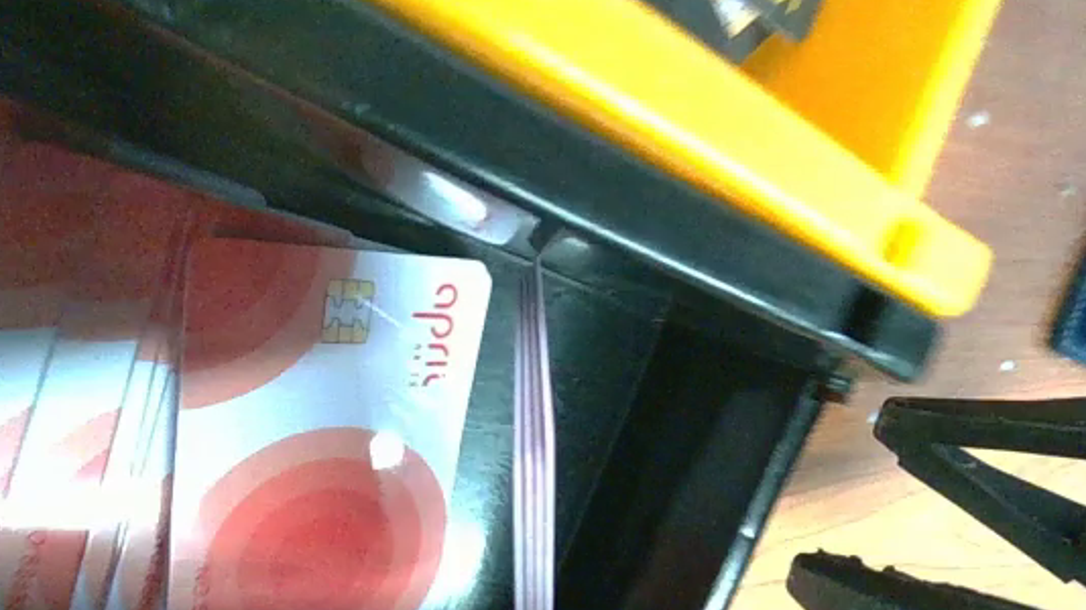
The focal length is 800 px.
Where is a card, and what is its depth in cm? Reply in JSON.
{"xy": [328, 360], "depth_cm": 13.7}
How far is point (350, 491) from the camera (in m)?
0.146
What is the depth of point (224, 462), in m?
0.133
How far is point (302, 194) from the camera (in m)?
0.129
